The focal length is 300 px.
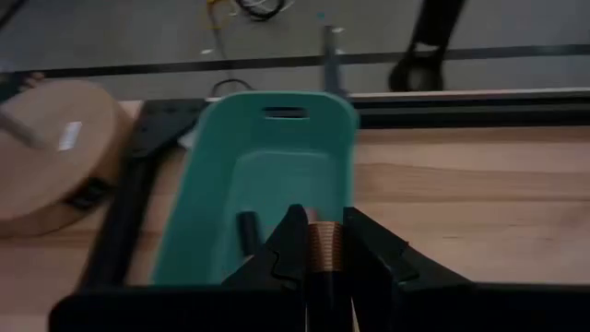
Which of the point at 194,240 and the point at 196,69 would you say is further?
the point at 196,69

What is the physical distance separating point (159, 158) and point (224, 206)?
0.077 metres

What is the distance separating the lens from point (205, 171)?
20.1cm

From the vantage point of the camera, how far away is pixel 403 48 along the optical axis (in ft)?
4.910

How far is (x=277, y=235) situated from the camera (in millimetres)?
81

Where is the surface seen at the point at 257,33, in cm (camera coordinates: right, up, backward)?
(-21.8, 75.1, -165.5)

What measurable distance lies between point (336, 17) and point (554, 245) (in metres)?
1.720

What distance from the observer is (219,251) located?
8.19 inches

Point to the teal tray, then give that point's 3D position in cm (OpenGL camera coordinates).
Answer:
(267,161), at (-2.4, 0.6, -24.4)

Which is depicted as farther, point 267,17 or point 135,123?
point 267,17

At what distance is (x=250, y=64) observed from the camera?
5.047ft

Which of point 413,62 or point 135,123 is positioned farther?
point 413,62

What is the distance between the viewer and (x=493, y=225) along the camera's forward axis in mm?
208

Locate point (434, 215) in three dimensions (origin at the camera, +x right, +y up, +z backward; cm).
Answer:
(10.0, -3.4, -21.6)

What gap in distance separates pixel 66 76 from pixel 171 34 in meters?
0.607

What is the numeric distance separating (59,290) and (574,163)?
0.394 meters

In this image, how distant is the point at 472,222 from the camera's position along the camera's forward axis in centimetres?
21.1

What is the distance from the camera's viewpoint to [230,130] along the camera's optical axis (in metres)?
0.221
